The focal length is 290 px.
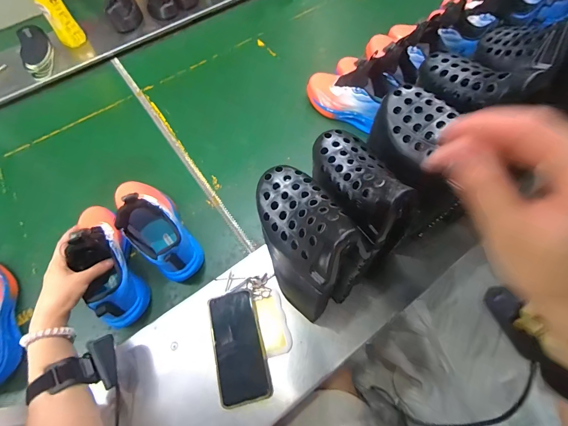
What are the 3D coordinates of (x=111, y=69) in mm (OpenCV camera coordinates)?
(-516, -431, 875)

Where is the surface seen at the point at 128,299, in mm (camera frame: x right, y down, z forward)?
(-260, 144, 486)

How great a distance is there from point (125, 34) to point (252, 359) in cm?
105.9

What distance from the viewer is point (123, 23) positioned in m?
0.919

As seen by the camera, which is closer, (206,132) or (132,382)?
(132,382)

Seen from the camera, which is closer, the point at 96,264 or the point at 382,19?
the point at 96,264

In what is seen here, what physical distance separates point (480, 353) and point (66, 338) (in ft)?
3.389

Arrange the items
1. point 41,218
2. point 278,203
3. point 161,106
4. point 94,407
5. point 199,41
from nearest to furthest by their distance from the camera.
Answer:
point 278,203
point 94,407
point 41,218
point 161,106
point 199,41

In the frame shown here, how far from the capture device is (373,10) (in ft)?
3.265

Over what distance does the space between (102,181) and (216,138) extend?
0.970 feet

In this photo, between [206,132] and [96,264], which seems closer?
[96,264]

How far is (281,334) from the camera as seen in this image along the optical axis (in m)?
0.477

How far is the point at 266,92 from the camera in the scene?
0.829 meters

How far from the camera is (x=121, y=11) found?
2.943 ft

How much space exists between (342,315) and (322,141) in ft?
0.989

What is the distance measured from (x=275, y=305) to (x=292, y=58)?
72.9 centimetres

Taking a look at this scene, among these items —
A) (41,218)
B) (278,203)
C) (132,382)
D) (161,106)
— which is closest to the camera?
(278,203)

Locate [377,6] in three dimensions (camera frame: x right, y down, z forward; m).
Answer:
(0.323, -0.715, 1.009)

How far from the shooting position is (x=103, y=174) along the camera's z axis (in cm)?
72.1

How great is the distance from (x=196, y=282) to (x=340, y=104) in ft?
1.675

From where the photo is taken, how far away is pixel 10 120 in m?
0.788

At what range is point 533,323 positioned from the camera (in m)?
0.207

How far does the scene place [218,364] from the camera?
448mm
